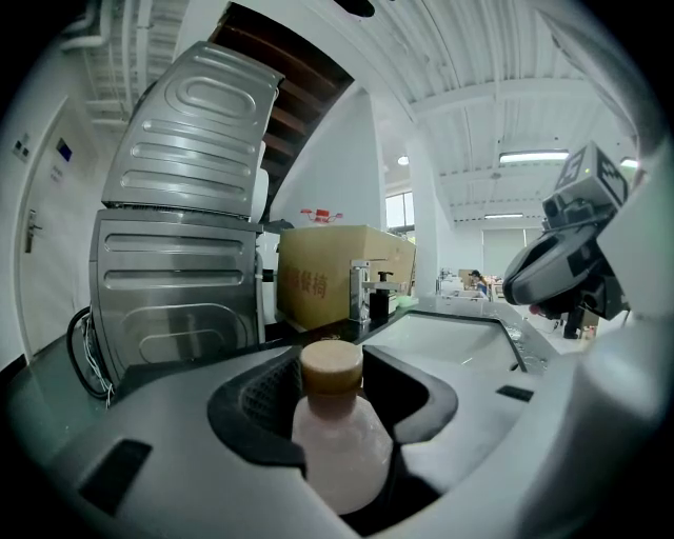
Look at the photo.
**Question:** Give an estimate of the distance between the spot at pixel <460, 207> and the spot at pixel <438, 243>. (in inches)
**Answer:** 156.2 inches

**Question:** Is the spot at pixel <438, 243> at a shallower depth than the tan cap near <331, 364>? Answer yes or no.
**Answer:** No

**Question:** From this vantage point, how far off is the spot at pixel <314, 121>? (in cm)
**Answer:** 131.5 centimetres

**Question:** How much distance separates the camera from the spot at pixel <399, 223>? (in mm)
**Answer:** 4457 millimetres

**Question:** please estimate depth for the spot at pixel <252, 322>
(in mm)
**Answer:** 496 millimetres

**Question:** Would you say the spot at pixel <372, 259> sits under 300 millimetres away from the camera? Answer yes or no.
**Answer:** No

